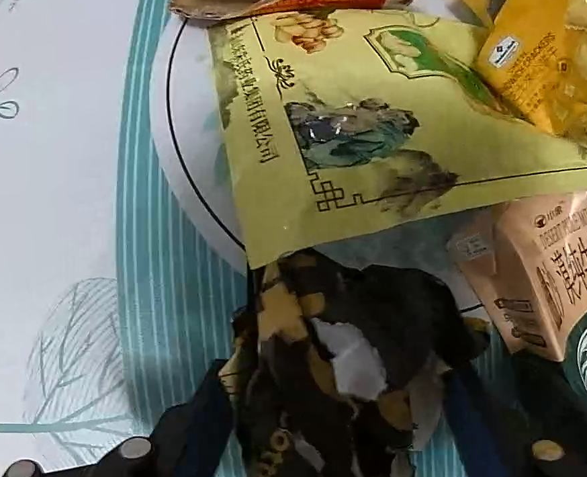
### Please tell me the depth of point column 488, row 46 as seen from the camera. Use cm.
Looks like 13 cm.

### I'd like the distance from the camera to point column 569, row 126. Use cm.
Point column 569, row 126 sits about 13 cm away.

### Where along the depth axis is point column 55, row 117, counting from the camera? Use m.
Approximately 0.14 m.

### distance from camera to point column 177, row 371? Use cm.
I'd estimate 13 cm.

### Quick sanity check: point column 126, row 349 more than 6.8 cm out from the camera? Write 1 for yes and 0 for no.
1

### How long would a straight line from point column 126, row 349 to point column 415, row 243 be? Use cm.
Approximately 11 cm.

